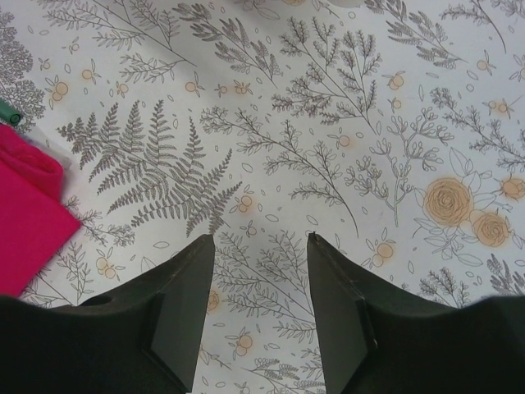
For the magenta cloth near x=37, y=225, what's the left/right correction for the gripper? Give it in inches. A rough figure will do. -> Left by 7 in.
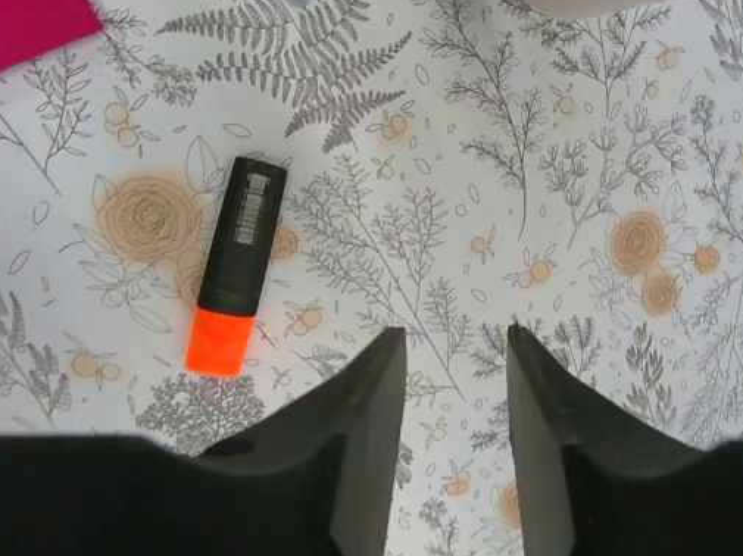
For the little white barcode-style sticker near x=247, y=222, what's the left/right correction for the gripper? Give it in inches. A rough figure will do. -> Left by 4 in.
